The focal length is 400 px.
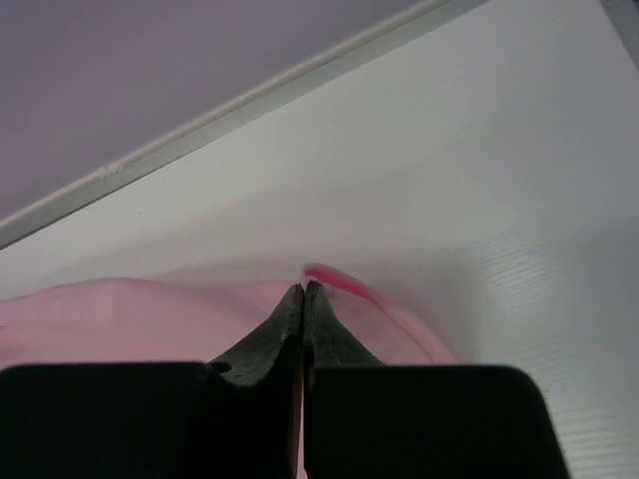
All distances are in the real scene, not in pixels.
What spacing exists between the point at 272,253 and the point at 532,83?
0.835 ft

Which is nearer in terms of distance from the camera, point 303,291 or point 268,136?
point 303,291

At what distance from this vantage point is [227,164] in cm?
38.8

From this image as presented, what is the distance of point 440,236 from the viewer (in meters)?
0.311

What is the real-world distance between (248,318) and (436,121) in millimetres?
230

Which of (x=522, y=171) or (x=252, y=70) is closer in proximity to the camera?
(x=522, y=171)

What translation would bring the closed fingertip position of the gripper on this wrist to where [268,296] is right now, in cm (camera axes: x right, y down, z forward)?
(-4.1, 2.8, 19.5)

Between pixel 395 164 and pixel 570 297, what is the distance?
16.4 centimetres

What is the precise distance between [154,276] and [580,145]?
391mm

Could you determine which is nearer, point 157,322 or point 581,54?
point 581,54

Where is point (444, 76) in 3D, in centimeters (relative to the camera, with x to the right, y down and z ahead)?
(10.3, -13.9, 32.9)

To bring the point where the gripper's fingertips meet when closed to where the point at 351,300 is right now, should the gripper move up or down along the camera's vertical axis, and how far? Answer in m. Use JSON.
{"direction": "down", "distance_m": 0.029}

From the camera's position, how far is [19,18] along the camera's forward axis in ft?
0.842

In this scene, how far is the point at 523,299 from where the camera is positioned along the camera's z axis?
0.285 m

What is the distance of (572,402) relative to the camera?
0.871ft

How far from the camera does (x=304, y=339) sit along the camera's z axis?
94 mm

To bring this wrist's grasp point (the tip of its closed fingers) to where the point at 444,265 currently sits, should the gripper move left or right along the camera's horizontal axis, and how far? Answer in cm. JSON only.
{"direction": "right", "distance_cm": 10.1}

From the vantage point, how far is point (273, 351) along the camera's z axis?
0.084m

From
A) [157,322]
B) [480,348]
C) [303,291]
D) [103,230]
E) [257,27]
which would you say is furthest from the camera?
[103,230]

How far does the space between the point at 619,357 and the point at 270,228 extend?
281 millimetres

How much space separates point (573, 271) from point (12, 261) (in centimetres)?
58.6

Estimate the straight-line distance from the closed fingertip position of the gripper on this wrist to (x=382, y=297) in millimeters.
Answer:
178

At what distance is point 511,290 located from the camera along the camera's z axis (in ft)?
0.945

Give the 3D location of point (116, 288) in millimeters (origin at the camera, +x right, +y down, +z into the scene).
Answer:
(-197, 45, 376)

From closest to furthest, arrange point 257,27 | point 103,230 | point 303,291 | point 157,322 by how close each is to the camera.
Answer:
point 303,291, point 257,27, point 157,322, point 103,230

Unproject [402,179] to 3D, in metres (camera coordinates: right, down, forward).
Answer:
(0.067, -0.053, 0.327)

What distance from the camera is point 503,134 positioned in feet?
1.004
